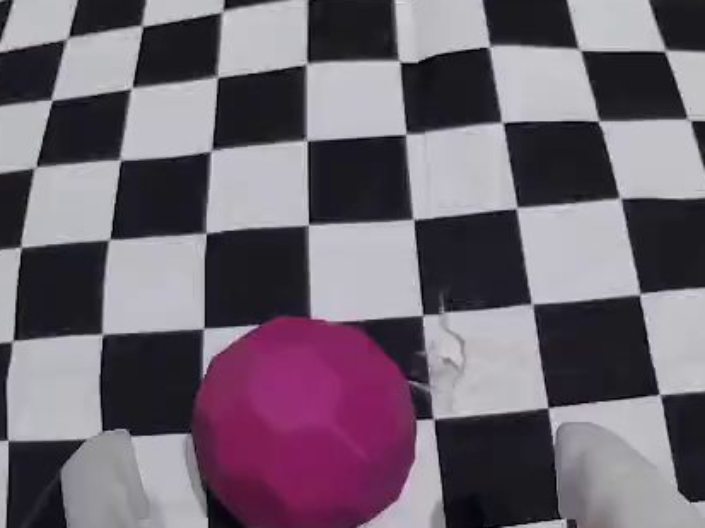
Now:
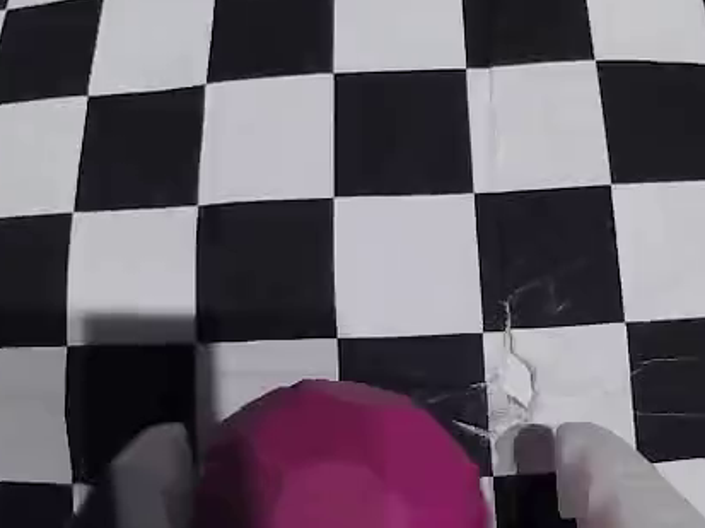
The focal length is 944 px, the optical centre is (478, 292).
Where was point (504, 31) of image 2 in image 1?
[434, 107]
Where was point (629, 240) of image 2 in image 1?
[532, 246]
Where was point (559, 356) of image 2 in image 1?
[482, 330]
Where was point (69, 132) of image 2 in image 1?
[105, 185]
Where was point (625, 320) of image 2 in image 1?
[532, 303]
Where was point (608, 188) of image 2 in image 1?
[515, 212]
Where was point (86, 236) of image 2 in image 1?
[118, 257]
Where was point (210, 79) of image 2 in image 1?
[215, 147]
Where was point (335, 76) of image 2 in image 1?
[308, 143]
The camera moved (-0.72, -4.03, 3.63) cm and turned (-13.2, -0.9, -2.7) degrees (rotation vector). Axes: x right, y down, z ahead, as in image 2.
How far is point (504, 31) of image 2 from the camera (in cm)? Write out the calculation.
In image 1: (434, 107)
Lens distortion: too large to triangulate
Depth ≈ 14.0 cm
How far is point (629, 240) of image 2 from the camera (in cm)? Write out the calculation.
In image 1: (532, 246)
Lens distortion: small
With the camera's turn undone = (532, 246) rotated by (13.2, 0.9, 2.7) degrees = (557, 25)
Disparity in y = 25 − 240 = -215 px
Pixels from centre = 25 − 292 = -267 px
Depth = (focal length × move down − pixels from centre × move ahead) ÷ disparity = (944 × (-4.03) − (-267) × 3.63) ÷ (-215) = (-3804.32 − (-969.21)) ÷ (-215) = -2835.11 ÷ (-215) = 13.2 cm
